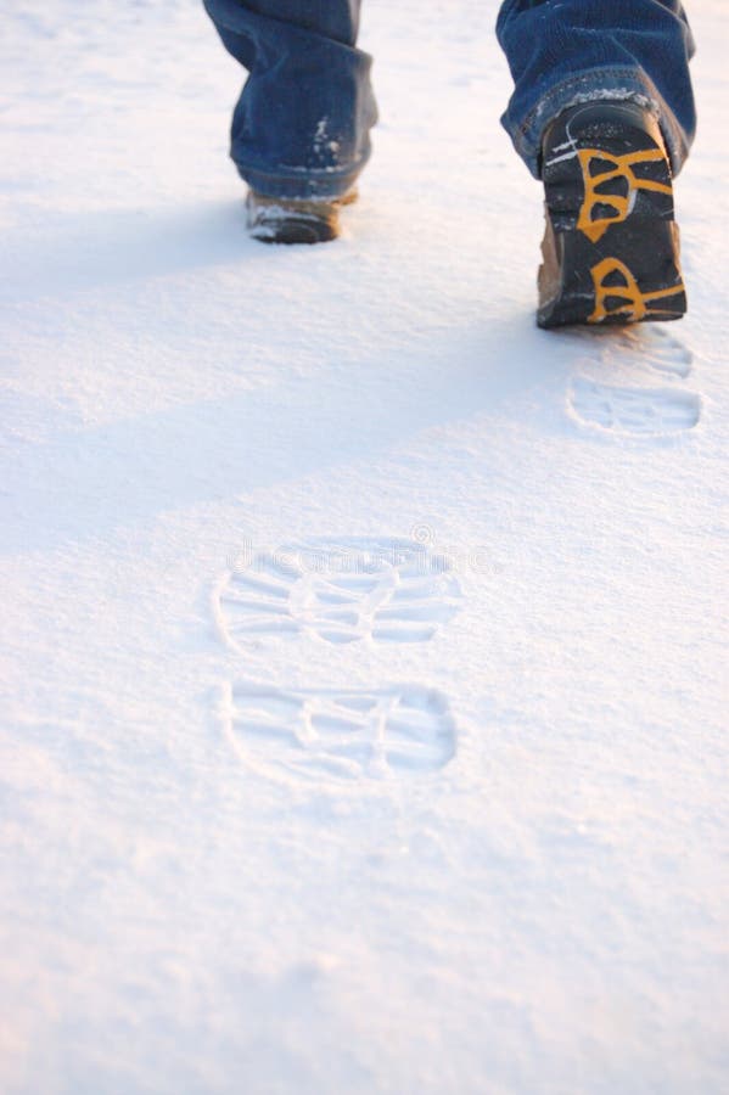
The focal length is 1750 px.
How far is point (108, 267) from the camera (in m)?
1.590
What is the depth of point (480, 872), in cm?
99.5
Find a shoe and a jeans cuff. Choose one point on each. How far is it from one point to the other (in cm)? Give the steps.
Shoe: pixel (607, 219), depth ≈ 139.7 cm
Jeans cuff: pixel (594, 93), depth ≈ 140.1 cm
Gap across the image ≈ 10.3 cm
Depth gap = 140.1 - 139.7 = 0.4 cm
Straight-line distance = √(gap across the image² + depth gap²) = √(10.3² + 0.4²) = 10.3 cm
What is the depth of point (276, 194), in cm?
164.8
